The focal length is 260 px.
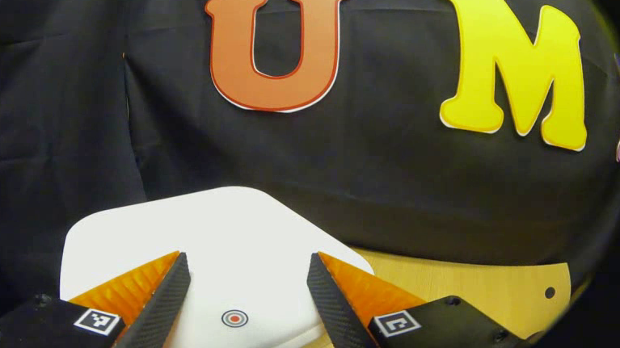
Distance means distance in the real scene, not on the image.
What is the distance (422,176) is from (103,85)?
2.390ft

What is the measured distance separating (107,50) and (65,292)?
2.172 ft

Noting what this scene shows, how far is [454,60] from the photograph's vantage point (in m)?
0.304

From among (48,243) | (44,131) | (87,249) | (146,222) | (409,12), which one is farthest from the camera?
(48,243)

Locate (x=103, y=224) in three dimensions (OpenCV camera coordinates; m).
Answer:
(-0.167, 0.052, 0.160)

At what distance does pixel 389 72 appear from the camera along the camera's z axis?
346mm

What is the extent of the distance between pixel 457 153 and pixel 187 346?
404 millimetres

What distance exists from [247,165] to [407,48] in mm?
369

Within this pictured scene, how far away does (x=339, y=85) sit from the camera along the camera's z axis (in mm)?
378

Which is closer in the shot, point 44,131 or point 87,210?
point 44,131

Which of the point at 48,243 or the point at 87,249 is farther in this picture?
the point at 48,243

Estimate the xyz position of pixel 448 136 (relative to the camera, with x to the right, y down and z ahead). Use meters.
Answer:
(0.211, -0.059, 0.346)

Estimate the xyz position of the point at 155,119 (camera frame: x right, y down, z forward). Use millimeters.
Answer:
(-367, -146, 527)

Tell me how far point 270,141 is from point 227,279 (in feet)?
1.118

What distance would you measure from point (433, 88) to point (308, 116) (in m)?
0.207

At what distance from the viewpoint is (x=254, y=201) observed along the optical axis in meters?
0.227

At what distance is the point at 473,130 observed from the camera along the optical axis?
32.7cm

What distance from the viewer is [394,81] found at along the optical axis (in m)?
0.349

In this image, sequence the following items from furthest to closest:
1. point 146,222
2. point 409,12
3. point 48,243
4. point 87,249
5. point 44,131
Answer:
point 48,243 → point 44,131 → point 409,12 → point 146,222 → point 87,249

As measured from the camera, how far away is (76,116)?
1.371 ft

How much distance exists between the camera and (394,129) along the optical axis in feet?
1.222

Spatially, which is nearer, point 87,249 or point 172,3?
point 87,249

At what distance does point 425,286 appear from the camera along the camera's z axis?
41.5cm
